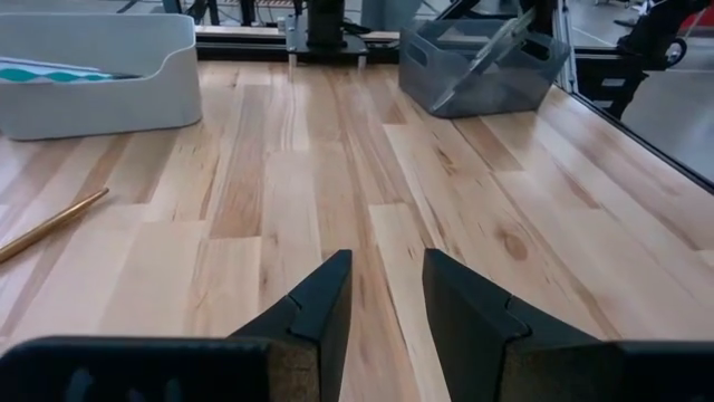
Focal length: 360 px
the slim gold utensil observed depth (cm)	26.1
the slim gold utensil left/right of gripper	left
